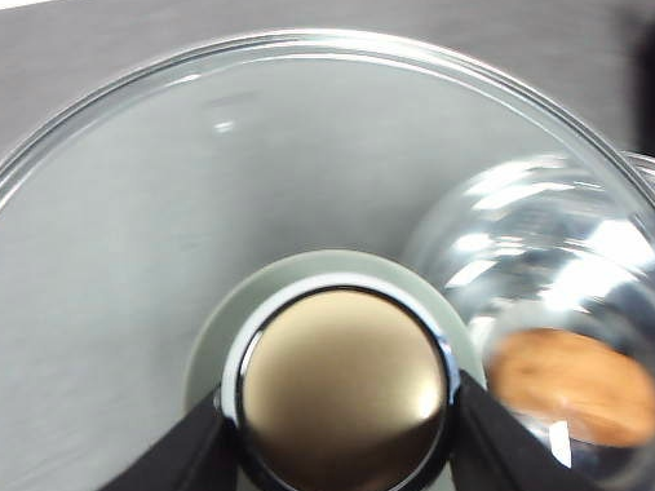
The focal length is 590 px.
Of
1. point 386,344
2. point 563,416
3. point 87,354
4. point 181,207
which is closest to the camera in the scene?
point 386,344

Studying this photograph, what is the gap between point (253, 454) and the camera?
0.097m

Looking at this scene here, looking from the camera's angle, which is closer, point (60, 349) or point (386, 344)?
point (386, 344)

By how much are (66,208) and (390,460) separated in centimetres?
46.4

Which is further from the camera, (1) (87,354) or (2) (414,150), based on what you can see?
(2) (414,150)

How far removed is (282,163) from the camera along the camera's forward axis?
511 millimetres

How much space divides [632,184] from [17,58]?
0.569m

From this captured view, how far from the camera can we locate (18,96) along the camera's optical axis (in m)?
0.546

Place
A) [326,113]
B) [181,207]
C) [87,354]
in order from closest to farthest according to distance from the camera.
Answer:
1. [87,354]
2. [181,207]
3. [326,113]

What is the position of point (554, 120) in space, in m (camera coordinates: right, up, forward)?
(0.069, 0.038, 0.175)

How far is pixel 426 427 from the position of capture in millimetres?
98

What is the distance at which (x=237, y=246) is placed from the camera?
1.573 feet

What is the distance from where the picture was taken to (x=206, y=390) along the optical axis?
0.382ft

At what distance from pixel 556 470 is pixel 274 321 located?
2.02 inches

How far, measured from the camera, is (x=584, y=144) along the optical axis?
17.4 centimetres

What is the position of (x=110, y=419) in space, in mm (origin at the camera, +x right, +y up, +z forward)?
(-154, -124, 425)

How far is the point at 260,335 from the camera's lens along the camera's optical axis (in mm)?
104

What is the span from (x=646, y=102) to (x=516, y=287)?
283 mm

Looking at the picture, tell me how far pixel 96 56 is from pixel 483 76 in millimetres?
484

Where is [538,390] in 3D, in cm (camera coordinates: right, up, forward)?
(12.1, -8.3, 33.2)

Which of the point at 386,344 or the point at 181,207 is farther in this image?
the point at 181,207

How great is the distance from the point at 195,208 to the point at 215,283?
7.0cm

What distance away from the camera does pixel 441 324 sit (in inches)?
4.51
